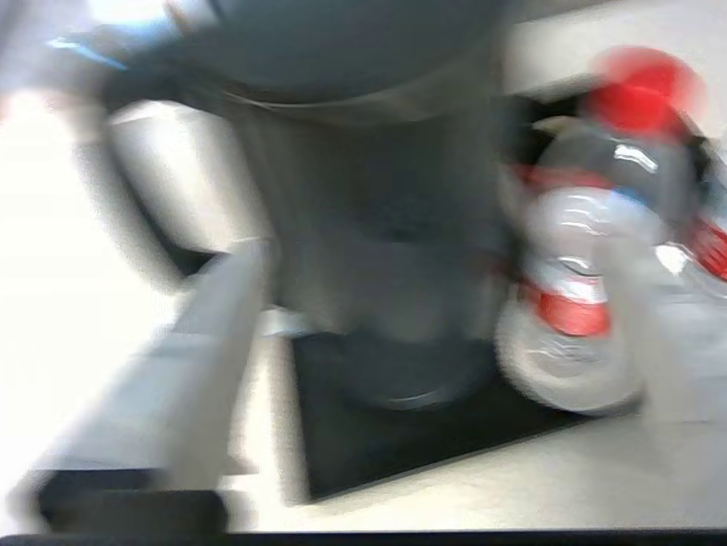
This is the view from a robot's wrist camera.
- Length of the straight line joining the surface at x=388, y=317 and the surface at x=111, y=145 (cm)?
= 15.0
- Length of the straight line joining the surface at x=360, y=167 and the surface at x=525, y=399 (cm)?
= 21.9
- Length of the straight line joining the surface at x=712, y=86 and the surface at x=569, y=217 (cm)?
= 41.6
